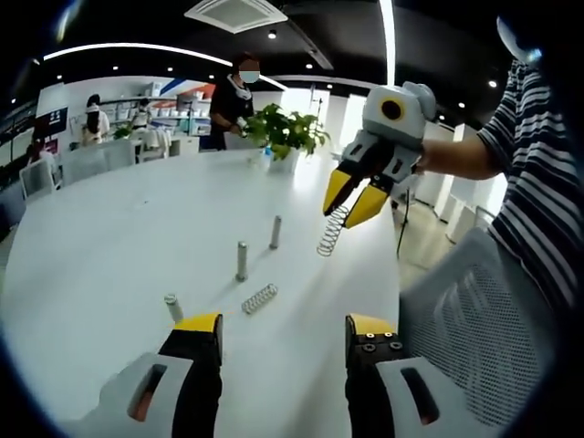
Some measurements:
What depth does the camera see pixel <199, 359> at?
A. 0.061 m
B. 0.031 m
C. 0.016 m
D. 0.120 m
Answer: A
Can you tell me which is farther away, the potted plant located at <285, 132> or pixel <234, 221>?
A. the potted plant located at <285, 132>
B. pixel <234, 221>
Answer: A
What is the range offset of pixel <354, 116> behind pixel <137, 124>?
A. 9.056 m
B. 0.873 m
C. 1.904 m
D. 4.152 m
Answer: C
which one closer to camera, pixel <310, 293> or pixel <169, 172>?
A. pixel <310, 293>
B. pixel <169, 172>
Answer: A
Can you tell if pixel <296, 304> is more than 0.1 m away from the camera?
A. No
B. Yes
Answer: B
